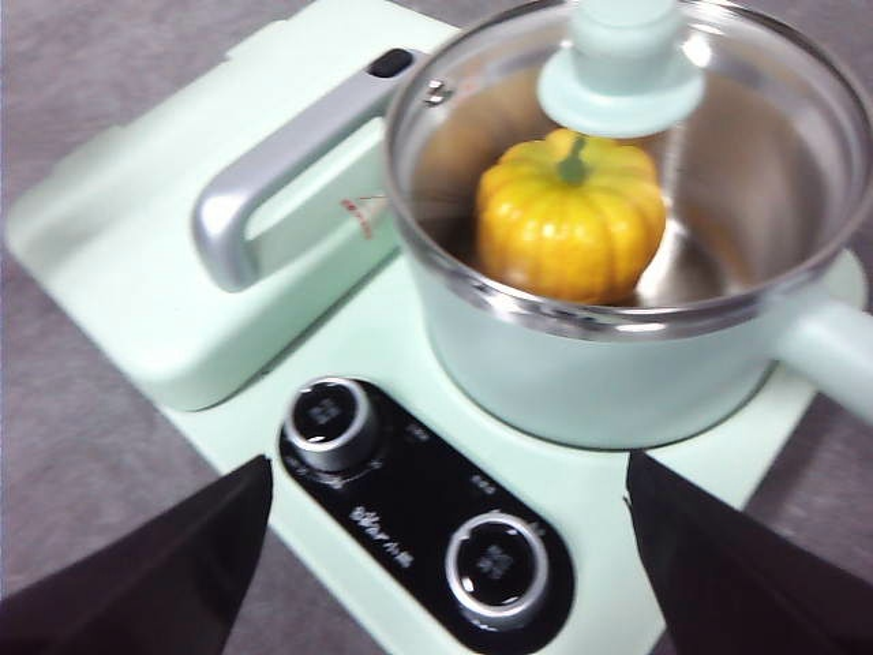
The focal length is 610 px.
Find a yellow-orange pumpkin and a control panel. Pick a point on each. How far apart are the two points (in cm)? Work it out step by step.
Yellow-orange pumpkin: pixel (572, 216), depth ~ 24.2 cm
Control panel: pixel (423, 526), depth ~ 22.8 cm
Offset across the image ~ 13.1 cm
Depth offset = 24.2 - 22.8 = 1.4 cm
Distance = sqrt(offset across the image**2 + depth offset**2) = sqrt(13.1**2 + 1.4**2) = 13.2 cm
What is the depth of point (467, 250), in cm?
26.8
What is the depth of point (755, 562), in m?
0.080
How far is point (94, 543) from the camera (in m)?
0.302
